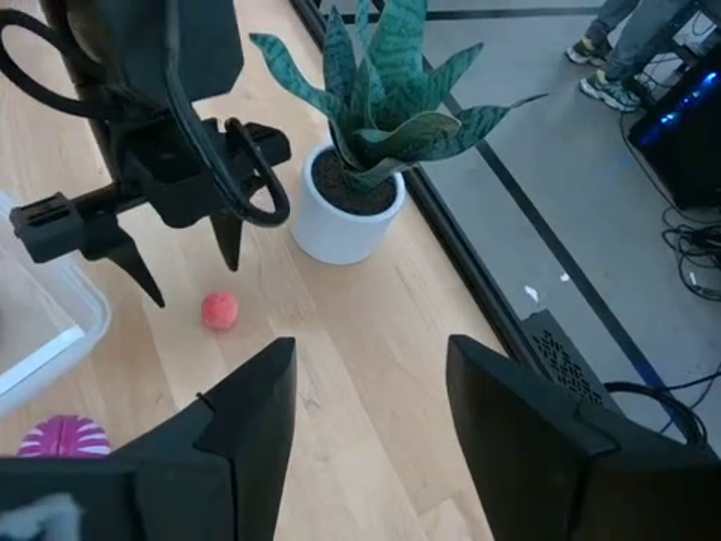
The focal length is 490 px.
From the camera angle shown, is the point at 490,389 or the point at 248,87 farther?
the point at 248,87

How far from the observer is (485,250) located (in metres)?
1.732

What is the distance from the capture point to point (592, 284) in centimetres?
180.4

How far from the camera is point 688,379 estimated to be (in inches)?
66.95

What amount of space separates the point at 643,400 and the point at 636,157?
125.3 cm

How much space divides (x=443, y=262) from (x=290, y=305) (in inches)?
6.85

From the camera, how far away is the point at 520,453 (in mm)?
75

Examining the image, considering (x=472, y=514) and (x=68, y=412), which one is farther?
(x=472, y=514)

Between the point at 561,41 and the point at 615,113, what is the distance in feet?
1.765

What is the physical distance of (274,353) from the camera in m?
0.094

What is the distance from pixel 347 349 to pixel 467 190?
154.1 centimetres

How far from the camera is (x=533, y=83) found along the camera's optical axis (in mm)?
2391

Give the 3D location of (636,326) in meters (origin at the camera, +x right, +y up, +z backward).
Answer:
(0.955, -0.197, -1.757)

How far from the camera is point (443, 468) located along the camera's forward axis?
15.77 inches

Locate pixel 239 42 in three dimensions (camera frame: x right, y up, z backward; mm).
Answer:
(-57, 107, -224)

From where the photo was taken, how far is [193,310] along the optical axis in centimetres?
40.0
